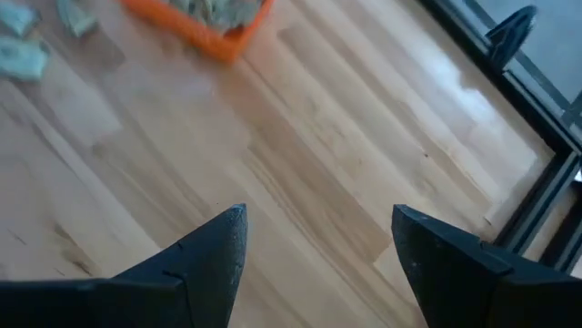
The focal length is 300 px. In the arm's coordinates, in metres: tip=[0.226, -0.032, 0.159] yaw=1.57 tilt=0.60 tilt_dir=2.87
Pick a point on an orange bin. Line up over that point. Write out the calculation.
Orange bin: pixel (225, 46)
Going straight down, the gripper lands at: (271, 224)
Error right in the image ≈ -0.049 m
Error up in the image ≈ 0.149 m
Image right, in the arm's axes = (cos(yaw), sin(yaw)) = (cos(1.57), sin(1.57)) = (0.001, 1.000)
Image up, in the arm's axes = (-sin(yaw), cos(yaw)) = (-1.000, 0.001)
Move = error right × image right + error up × image up = -0.049 × (0.001, 1.000) + 0.149 × (-1.000, 0.001) = (-0.149, -0.049) m
Goal = tip + move = (0.226, -0.032) + (-0.149, -0.049) = (0.077, -0.081) m
Length of the move = √((-0.149)² + (-0.049)²) = 0.157 m
Lined up already (within 0.02 m)? 0.157 ≥ 0.02, so no
